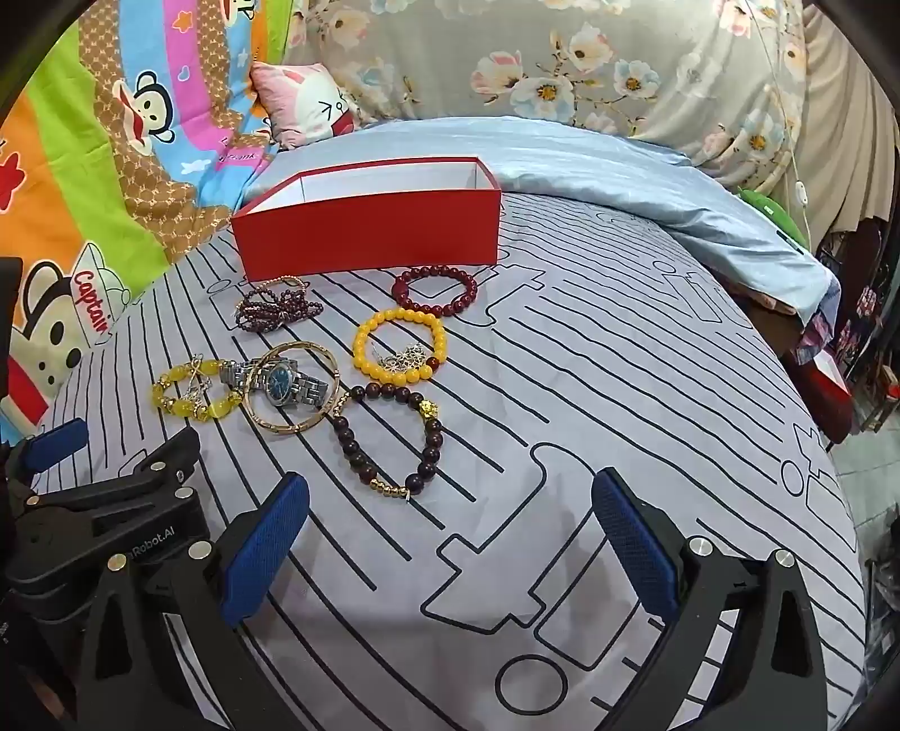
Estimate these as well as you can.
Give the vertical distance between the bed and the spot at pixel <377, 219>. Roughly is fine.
4 cm
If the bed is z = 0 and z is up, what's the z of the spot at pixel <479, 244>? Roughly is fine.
2 cm
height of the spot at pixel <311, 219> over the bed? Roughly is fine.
5 cm
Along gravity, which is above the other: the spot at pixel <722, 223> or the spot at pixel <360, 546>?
the spot at pixel <722, 223>
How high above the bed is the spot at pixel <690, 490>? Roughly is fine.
0 cm
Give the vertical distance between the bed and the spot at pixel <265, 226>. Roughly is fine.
5 cm
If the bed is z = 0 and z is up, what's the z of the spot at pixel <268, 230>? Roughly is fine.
5 cm
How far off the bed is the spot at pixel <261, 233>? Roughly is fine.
5 cm
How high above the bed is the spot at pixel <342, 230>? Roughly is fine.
4 cm
